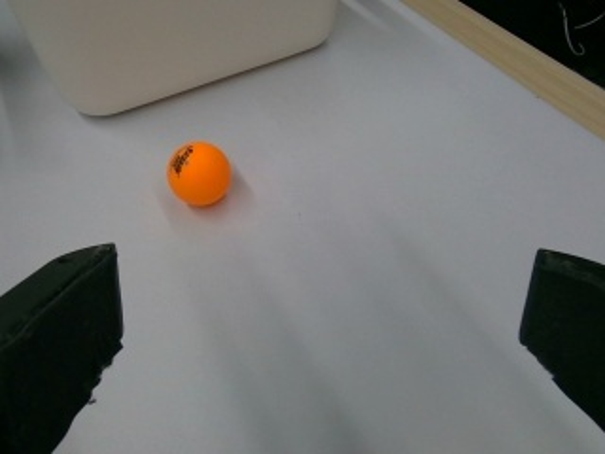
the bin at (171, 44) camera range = 290 mm
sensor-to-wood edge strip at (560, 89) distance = 376 mm
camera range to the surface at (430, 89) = 355 mm
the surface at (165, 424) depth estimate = 193 mm
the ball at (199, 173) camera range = 245 mm
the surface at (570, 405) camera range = 210 mm
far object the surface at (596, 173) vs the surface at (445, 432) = The surface at (596, 173)
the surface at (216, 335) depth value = 220 mm
